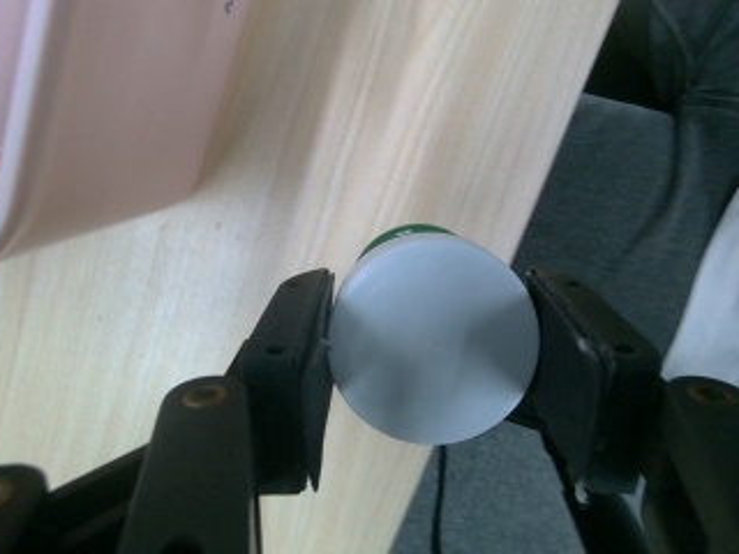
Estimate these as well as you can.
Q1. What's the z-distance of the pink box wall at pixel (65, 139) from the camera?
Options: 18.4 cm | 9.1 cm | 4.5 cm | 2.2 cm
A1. 9.1 cm

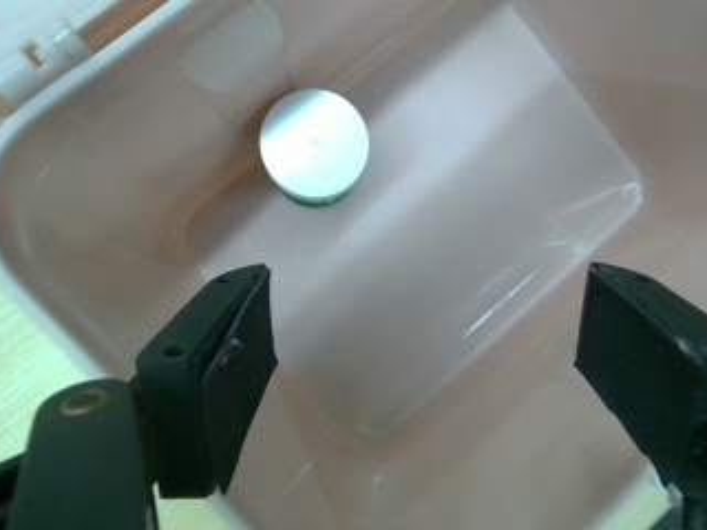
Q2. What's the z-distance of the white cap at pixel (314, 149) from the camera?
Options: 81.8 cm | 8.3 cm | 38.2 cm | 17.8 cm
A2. 17.8 cm

